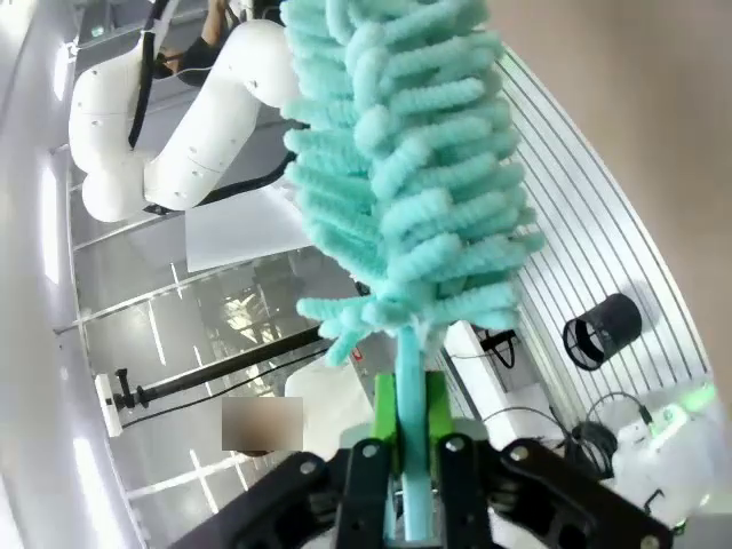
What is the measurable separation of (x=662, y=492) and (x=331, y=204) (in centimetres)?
50.1

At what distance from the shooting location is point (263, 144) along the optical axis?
120.52 inches

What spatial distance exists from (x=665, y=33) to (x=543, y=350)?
0.61 m

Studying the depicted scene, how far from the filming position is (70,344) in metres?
2.23

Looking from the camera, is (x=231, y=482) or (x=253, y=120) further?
(x=231, y=482)

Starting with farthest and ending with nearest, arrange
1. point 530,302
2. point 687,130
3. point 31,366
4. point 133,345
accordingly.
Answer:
point 133,345 → point 31,366 → point 530,302 → point 687,130

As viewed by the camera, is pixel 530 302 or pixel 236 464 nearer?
pixel 530 302

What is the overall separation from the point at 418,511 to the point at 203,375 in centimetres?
41.5

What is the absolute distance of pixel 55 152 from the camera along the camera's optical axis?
269.0 cm

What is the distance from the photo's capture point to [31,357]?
1.81 m

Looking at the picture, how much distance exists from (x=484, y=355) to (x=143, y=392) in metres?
0.59

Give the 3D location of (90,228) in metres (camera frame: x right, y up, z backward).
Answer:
(-1.903, 0.411, -2.550)

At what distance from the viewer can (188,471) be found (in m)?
2.11

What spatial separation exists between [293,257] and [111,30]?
3786mm

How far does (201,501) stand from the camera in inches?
81.46

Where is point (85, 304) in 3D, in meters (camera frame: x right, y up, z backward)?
(-1.773, -0.127, -2.325)

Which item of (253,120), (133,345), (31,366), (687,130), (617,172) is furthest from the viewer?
(133,345)

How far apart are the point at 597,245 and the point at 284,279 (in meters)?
2.30

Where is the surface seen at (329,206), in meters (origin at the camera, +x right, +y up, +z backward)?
(-0.008, 0.024, -0.123)

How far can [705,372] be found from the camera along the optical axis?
383 mm

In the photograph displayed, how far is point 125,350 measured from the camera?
2.30 meters

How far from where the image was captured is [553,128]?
525mm

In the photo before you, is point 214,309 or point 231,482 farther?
point 214,309
